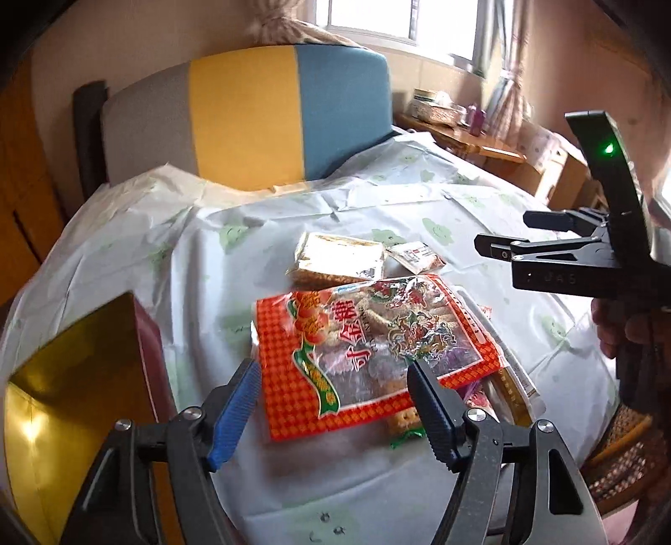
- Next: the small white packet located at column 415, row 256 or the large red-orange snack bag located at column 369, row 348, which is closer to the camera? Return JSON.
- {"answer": "large red-orange snack bag"}
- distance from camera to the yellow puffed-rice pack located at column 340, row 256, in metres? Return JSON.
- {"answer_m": 0.294}
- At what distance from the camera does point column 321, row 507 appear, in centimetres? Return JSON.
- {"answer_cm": 13.8}
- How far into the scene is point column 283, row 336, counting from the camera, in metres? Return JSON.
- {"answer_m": 0.211}
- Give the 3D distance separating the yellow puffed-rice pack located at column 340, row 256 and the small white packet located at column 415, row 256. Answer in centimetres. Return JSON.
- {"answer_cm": 9.5}
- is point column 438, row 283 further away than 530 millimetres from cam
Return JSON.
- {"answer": false}
